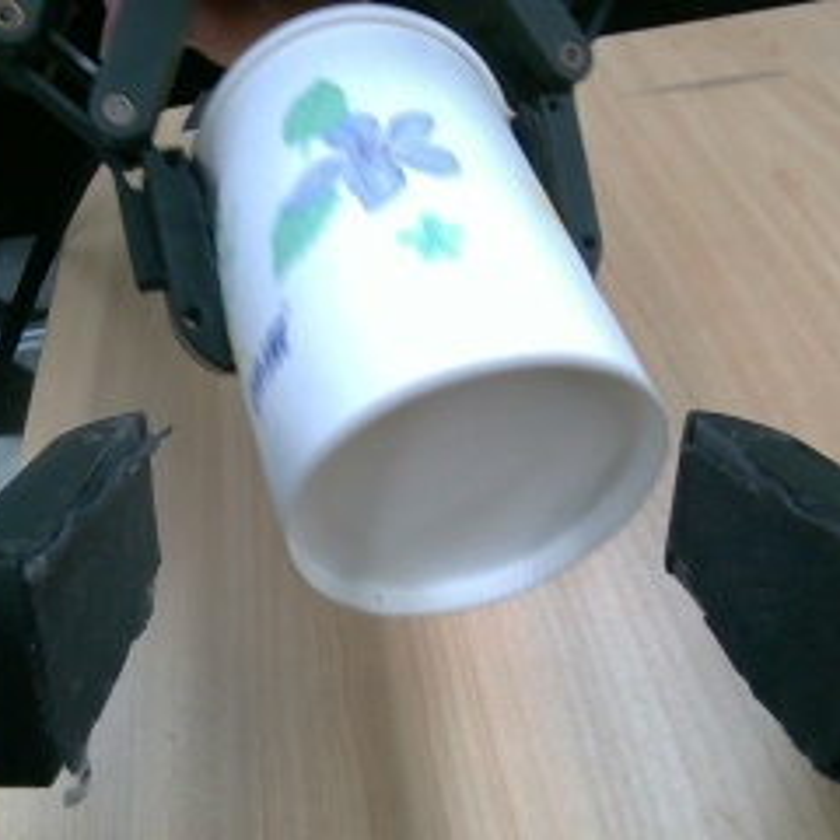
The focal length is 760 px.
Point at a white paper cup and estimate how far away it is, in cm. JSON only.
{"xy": [460, 421], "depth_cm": 9.8}
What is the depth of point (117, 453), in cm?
8.4
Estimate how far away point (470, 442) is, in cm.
10.2
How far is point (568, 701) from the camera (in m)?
0.21
